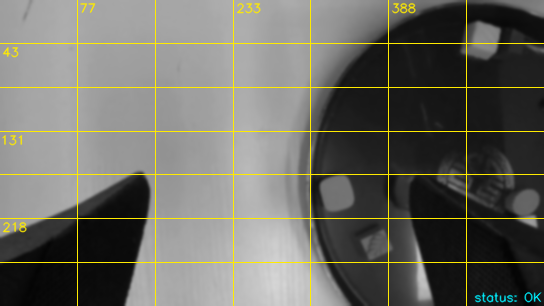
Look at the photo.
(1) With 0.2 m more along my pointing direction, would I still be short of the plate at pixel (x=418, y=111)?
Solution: no
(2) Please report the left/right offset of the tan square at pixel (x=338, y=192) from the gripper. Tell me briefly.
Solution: Roughly 0.043 m right for the tan square at pixel (x=338, y=192).
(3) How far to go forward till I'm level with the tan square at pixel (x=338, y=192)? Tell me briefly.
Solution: 0.101 m from the fingertips.
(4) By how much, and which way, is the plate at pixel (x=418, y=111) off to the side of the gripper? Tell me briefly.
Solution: Best guess: 0.115 m right.
